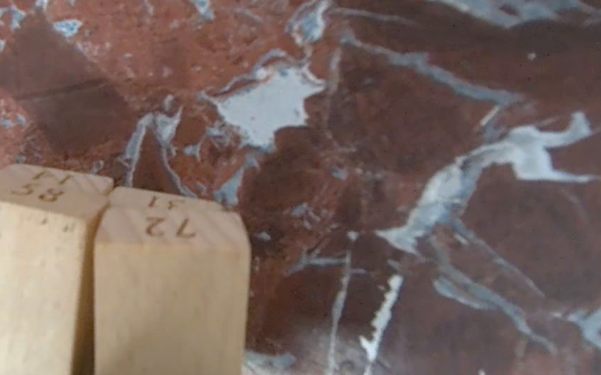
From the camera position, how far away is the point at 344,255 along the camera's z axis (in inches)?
4.47

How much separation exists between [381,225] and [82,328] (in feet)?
0.214

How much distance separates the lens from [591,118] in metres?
0.112

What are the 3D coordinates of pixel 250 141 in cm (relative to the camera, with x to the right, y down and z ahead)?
(-1.2, -0.9, 10.5)

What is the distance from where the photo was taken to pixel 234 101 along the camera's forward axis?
102 mm

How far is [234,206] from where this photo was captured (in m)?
0.108

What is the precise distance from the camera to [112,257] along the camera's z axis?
0.072 metres

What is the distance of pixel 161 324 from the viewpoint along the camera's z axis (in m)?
0.077

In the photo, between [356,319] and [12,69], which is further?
[356,319]

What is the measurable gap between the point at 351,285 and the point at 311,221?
0.054 feet

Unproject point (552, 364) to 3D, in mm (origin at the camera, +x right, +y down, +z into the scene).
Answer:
(50, 34, 124)

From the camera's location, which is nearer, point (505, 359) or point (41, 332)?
point (41, 332)

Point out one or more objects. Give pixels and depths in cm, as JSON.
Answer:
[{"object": "neighbour bar", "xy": [12, 335], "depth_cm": 7.9}, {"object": "top bar", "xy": [170, 298], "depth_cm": 7.6}]

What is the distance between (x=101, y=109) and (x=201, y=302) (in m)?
0.049

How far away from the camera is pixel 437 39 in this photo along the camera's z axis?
104mm

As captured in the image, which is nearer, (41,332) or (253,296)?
(41,332)

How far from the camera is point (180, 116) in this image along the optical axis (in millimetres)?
102
